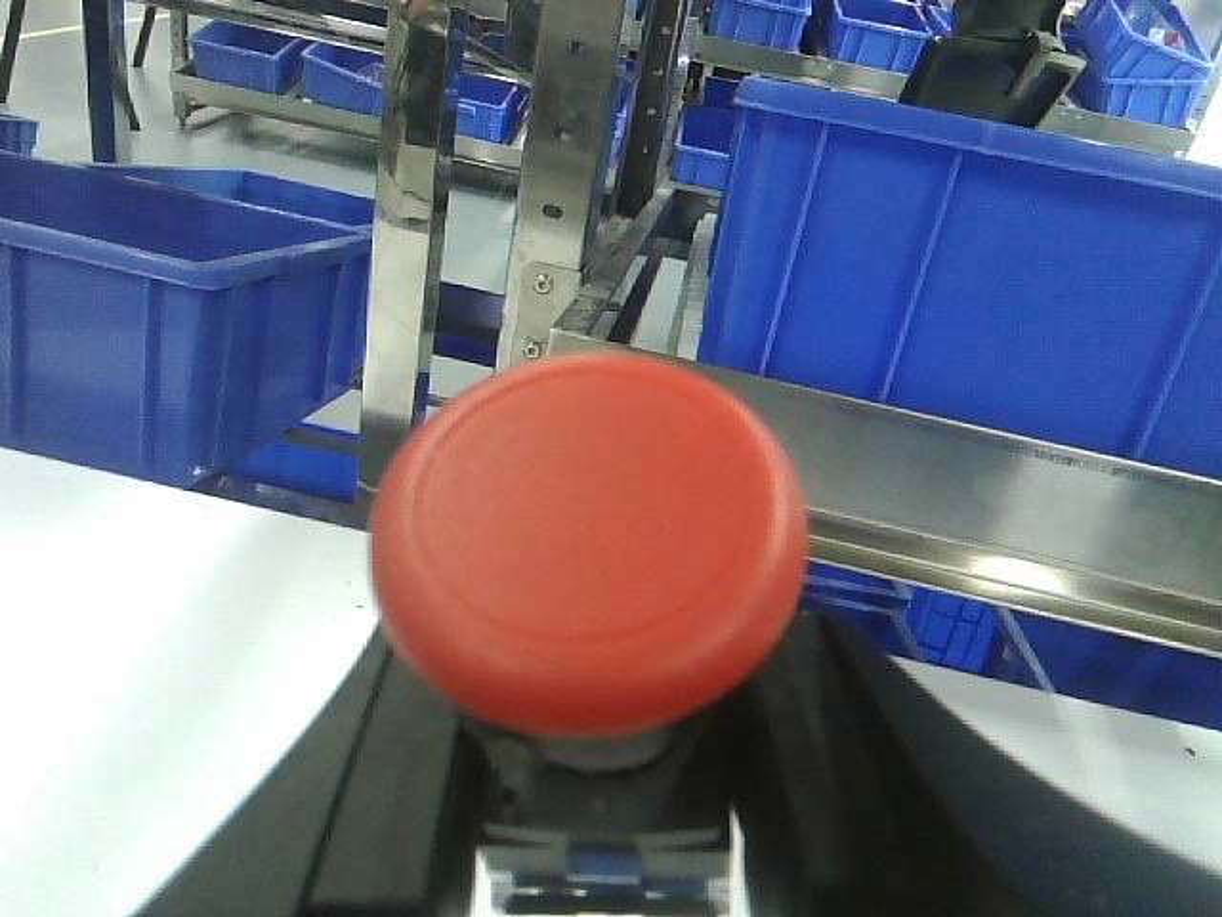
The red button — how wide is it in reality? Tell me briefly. It's about 3.6 centimetres across.
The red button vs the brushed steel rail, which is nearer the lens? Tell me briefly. Going with the red button.
